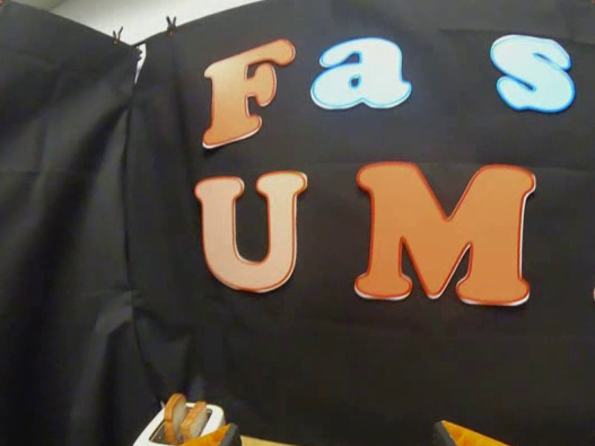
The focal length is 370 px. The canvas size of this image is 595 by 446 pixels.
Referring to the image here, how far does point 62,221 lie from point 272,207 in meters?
0.58

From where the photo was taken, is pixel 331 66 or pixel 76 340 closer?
pixel 331 66

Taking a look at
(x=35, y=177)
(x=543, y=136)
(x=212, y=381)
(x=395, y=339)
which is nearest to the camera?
(x=543, y=136)

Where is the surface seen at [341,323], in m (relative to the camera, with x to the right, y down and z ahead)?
(0.093, 0.247, 0.765)

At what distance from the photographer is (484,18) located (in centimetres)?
62.8

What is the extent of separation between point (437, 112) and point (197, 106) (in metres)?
0.59

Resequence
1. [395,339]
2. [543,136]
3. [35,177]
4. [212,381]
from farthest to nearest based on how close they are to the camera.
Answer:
[212,381]
[35,177]
[395,339]
[543,136]

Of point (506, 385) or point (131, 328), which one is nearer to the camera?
point (506, 385)

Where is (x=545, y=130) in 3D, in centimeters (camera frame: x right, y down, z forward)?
(47.4, -23.2, 59.2)

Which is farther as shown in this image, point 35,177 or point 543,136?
point 35,177

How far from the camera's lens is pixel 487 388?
0.63m

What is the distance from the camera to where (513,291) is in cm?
62.1

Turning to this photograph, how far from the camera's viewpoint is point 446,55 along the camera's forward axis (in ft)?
2.19

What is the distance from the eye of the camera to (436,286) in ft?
2.24

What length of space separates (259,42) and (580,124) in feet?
2.52

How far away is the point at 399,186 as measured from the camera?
0.71 metres

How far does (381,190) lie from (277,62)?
1.454 feet

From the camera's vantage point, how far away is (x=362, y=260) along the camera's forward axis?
2.440 ft

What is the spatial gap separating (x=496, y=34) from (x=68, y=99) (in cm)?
109.1

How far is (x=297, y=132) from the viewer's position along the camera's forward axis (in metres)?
0.80

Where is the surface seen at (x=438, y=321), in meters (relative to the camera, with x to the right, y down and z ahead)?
(0.284, 0.223, 0.682)

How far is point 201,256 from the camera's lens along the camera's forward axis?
91.7 centimetres

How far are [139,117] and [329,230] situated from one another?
691mm
